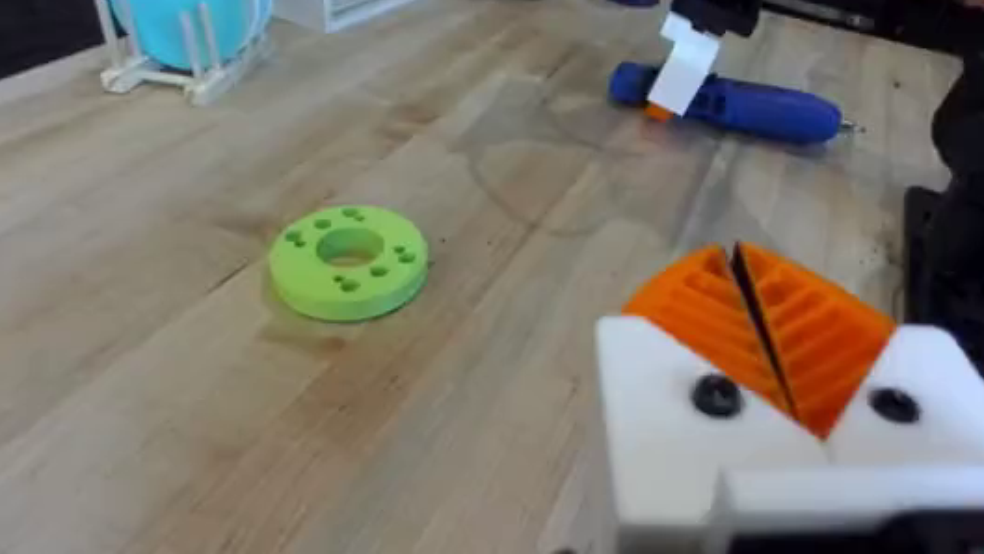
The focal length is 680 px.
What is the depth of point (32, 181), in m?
0.44
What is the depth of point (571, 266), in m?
0.44
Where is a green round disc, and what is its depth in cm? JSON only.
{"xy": [346, 259], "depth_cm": 41.0}
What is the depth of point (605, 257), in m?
0.45
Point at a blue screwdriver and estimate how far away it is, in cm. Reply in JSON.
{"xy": [776, 114], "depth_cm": 59.9}
